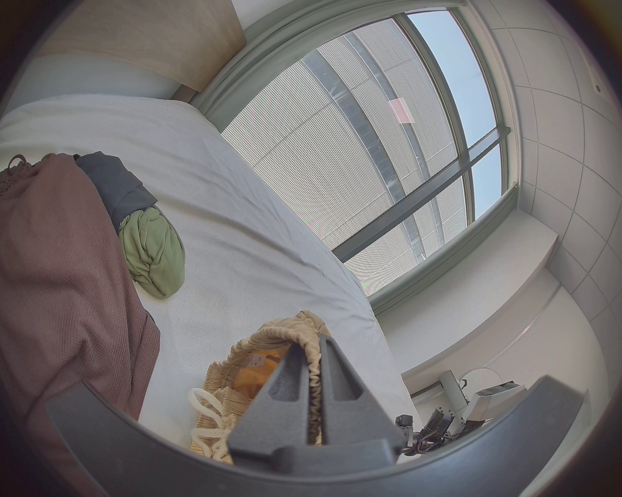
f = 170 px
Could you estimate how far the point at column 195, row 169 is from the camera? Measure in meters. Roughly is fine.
0.40 meters
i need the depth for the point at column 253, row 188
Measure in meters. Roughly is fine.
0.73 meters
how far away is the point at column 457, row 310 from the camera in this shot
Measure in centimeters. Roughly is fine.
144 centimeters
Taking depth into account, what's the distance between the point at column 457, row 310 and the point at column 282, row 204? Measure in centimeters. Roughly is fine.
211 centimeters
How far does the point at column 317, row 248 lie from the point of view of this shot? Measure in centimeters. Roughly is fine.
108 centimeters
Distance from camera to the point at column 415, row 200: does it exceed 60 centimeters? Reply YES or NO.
YES
